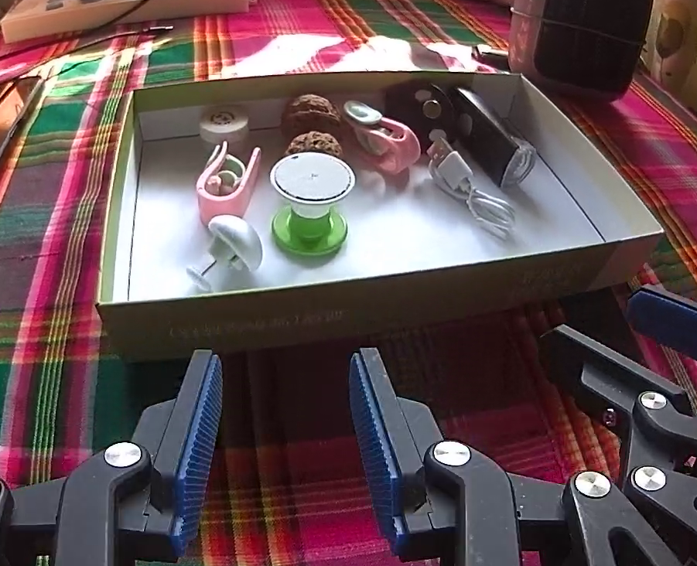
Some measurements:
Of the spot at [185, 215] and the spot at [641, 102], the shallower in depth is the spot at [185, 215].
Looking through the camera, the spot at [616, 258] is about nineteen centimetres away.
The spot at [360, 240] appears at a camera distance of twenty-one centimetres.
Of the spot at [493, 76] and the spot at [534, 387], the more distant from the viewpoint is the spot at [493, 76].
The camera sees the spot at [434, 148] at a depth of twenty-four centimetres.
